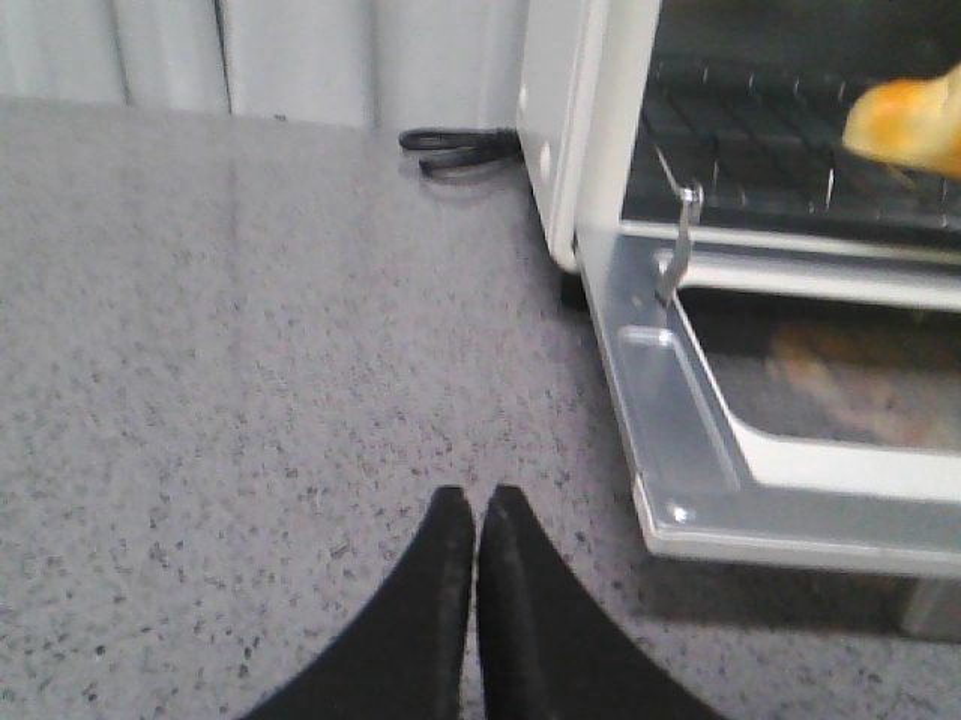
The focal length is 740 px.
* **pre-approach TCP alignment for the bread located at (x=906, y=120):** 160 mm to the right and 48 mm up
